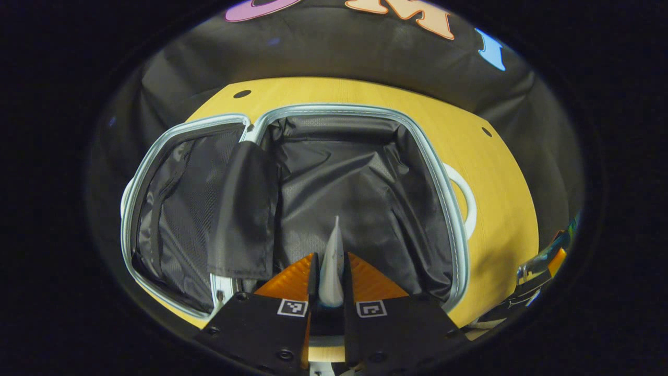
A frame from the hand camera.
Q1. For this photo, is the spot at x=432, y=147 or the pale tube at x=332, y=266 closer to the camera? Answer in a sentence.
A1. Checking the spot at x=432, y=147 against the pale tube at x=332, y=266, the one with less depth is the pale tube at x=332, y=266.

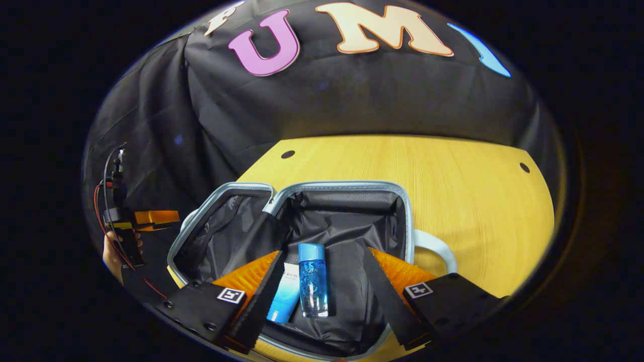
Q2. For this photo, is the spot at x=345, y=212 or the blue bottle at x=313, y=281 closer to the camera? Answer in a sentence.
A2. Checking the spot at x=345, y=212 against the blue bottle at x=313, y=281, the one with less depth is the blue bottle at x=313, y=281.

